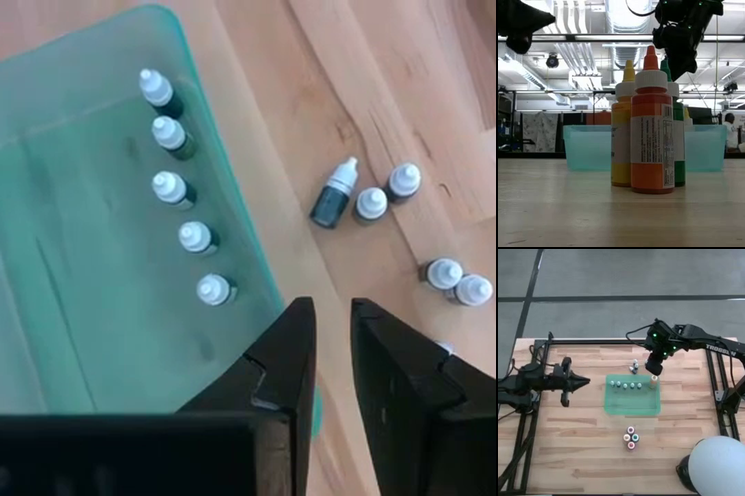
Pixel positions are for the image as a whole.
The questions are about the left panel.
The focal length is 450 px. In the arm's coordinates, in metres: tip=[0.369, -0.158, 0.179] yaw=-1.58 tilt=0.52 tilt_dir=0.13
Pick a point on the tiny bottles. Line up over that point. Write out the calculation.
Tiny bottles: at (369, 202)
Going straight down, the gripper lands at: (336, 317)
Gap right in the image ≈ 0.019 m
Gap up in the image ≈ 0.067 m
Image right, in the arm's axes = (cos(yaw), sin(yaw)) = (cos(-1.58), sin(-1.58)) = (-0.009, -1.000)
Image up, in the arm's axes = (-sin(yaw), cos(yaw)) = (1.000, -0.009)
Move = gap right × image right + gap up × image up = 0.019 × (-0.009, -1.000) + 0.067 × (1.000, -0.009) = (0.067, -0.020) m
Target = tip + move = (0.369, -0.158) + (0.067, -0.020) = (0.436, -0.178) m
Length of the move = √(0.067² + (-0.020)²) = 0.070 m
Lined up to begin with (within 0.02 m)? 0.070 ≥ 0.02, so no
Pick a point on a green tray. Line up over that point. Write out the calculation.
Green tray: at (54, 346)
Going straight down, the gripper lands at: (336, 317)
Gap right in the image ≈ -0.189 m
Gap up in the image ≈ -0.020 m
Image right, in the arm's axes = (cos(yaw), sin(yaw)) = (cos(-1.58), sin(-1.58)) = (-0.009, -1.000)
Image up, in the arm's axes = (-sin(yaw), cos(yaw)) = (1.000, -0.009)
Move = gap right × image right + gap up × image up = -0.189 × (-0.009, -1.000) + (-0.020) × (1.000, -0.009) = (-0.018, 0.189) m
Target = tip + move = (0.369, -0.158) + (-0.018, 0.189) = (0.351, 0.031) m
Length of the move = √((-0.018)² + 0.189²) = 0.190 m
Lined up to begin with (within 0.02 m)? 0.190 ≥ 0.02, so no
